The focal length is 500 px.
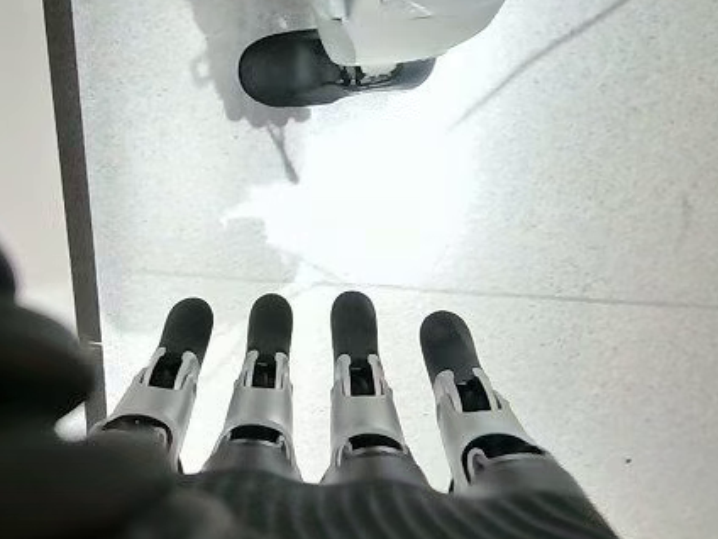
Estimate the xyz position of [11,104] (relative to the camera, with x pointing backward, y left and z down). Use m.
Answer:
(-0.351, 0.261, -0.126)

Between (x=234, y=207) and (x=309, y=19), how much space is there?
7.45 inches

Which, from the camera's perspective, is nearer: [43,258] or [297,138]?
[43,258]

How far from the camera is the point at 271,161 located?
1.707ft

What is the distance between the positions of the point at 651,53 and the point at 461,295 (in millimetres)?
266

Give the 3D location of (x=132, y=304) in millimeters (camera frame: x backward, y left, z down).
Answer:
(-542, 259, 39)

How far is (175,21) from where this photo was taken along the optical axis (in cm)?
48.1

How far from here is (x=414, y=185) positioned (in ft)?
1.757

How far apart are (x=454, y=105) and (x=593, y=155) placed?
138 millimetres

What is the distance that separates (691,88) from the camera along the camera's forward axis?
0.517 m

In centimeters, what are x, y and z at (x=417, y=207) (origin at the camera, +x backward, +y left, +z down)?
(-54.1, -5.7, -6.2)

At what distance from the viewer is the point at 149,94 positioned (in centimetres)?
49.4

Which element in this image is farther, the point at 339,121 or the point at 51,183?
the point at 339,121

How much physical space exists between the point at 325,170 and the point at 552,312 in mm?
279

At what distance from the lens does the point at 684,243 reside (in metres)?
0.548

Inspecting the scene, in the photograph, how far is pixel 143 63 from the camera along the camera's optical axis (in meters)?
0.487

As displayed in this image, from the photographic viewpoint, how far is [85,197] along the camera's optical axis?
1.651 ft

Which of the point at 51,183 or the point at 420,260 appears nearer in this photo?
the point at 51,183

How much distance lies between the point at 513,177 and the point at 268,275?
0.265 m

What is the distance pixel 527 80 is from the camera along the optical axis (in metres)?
0.516

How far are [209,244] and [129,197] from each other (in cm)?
9.9
